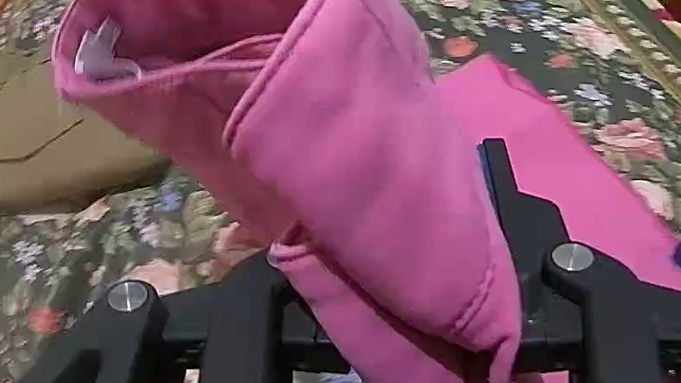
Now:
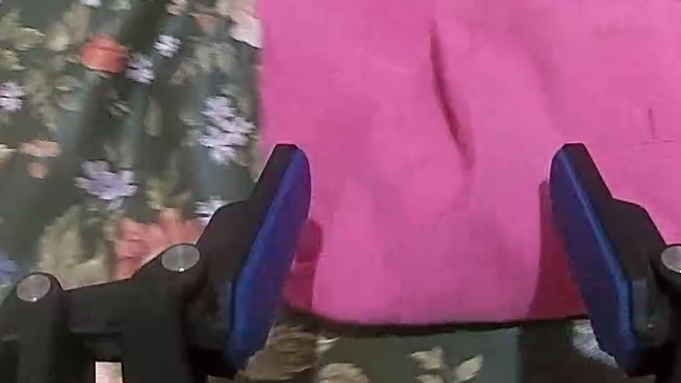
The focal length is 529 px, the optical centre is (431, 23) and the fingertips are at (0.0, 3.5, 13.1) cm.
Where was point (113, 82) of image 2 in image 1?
[53, 340]
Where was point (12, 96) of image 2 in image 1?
out of view
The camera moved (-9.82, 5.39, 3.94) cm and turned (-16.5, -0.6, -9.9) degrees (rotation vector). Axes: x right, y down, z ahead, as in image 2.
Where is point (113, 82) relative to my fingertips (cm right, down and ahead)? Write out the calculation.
Match in image 1: (53, 340)
Lens distortion: too large to triangulate
Depth by eye ≈ 21.5 cm
Right of the camera ≈ -14.9 cm
Down from the camera ≈ 2.7 cm
From the fingertips = (right, down, depth) - fingertips = (-14.9, 2.7, 21.5) - (0.0, 3.5, 13.1) = (-14.9, -0.8, 8.4) cm
Between the fingers? no
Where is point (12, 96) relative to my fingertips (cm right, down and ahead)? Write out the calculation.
Match in image 1: out of view, so can't triangulate
Depth by eye ≈ 19.0 cm
Right of the camera ≈ -19.8 cm
Down from the camera ≈ 3.5 cm
From the fingertips = (right, down, depth) - fingertips = (-19.8, 3.5, 19.0) - (0.0, 3.5, 13.1) = (-19.8, 0.0, 5.9) cm
Between the fingers? no
